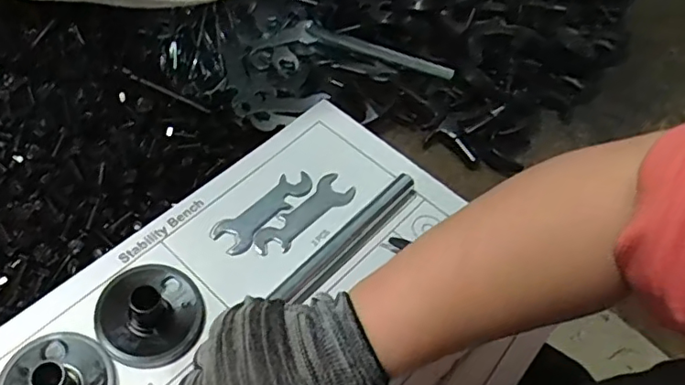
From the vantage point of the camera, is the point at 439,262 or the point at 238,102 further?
the point at 238,102

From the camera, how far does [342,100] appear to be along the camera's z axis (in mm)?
566

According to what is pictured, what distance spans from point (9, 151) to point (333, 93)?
0.299 metres

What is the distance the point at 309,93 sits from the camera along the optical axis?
0.562 m

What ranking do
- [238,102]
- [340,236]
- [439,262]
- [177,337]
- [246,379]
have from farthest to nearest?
[238,102], [340,236], [177,337], [439,262], [246,379]

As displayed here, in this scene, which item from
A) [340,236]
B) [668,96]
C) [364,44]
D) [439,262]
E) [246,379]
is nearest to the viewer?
[246,379]

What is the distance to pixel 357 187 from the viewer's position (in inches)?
18.25

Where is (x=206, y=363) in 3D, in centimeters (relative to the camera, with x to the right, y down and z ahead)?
(-7.3, 9.2, 29.5)

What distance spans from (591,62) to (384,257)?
1.164 ft

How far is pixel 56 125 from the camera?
410mm

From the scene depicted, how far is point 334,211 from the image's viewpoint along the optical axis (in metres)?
0.448

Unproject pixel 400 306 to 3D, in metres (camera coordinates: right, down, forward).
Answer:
(0.031, 0.064, 0.324)

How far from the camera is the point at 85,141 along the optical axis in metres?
0.415

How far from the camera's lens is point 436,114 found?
558mm

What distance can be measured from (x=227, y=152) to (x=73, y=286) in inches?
6.51

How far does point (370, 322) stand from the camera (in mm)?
325

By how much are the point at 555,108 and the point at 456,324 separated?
0.366m

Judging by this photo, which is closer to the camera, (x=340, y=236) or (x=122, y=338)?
(x=122, y=338)

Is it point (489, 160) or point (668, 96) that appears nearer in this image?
point (489, 160)

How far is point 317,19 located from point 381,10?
6.8 cm

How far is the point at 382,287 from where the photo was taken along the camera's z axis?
1.080ft

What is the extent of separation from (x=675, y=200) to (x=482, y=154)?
0.925 ft

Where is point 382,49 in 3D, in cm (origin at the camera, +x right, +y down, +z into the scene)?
(3.9, -14.8, 60.8)
